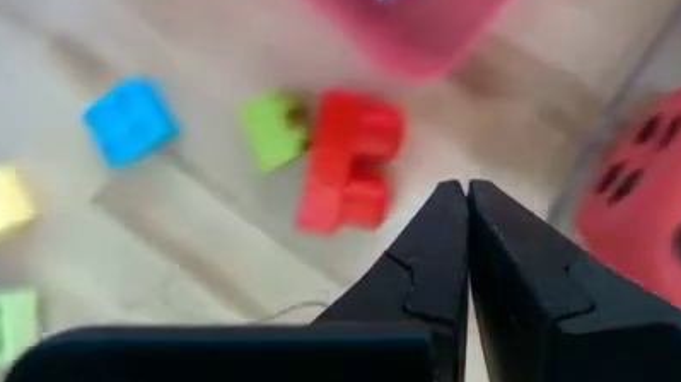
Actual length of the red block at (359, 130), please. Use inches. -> My estimate is 2.3 in.
